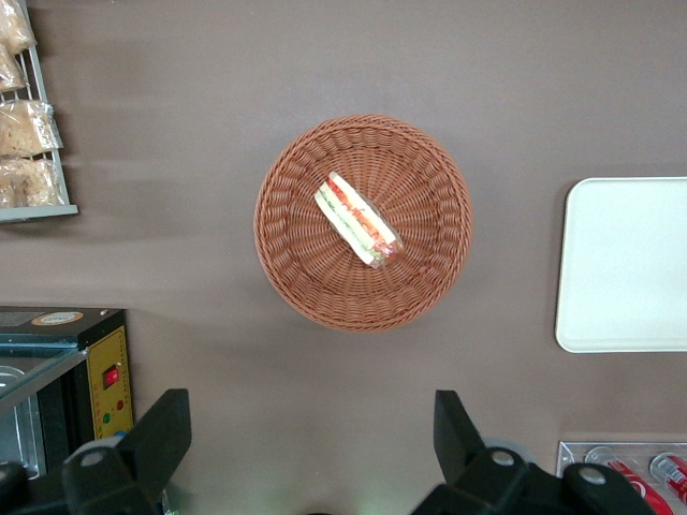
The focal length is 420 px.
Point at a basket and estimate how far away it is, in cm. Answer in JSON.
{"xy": [388, 158], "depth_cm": 58.3}
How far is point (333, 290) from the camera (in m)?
0.62
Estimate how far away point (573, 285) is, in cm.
62.7
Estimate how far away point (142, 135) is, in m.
0.59
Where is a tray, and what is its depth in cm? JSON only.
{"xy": [624, 265], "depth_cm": 62.0}
